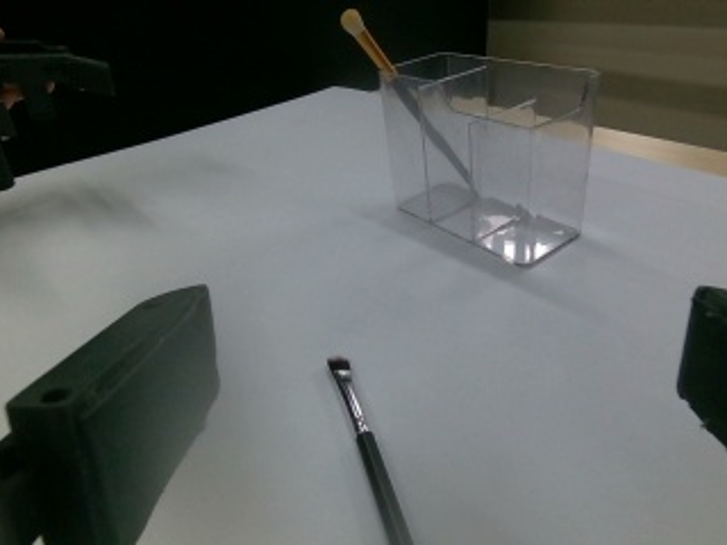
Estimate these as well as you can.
(1) i need the depth for the thin black brush
Measure in inches. Leave out the unit.
Solution: 7.7
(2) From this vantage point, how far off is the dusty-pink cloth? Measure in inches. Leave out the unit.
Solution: Dusty-pink cloth not visible
(3) distance from camera to point (528,78)? Measure in inches. Leave out the unit.
Solution: 11.4
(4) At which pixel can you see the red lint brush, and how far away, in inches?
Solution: No red lint brush visible
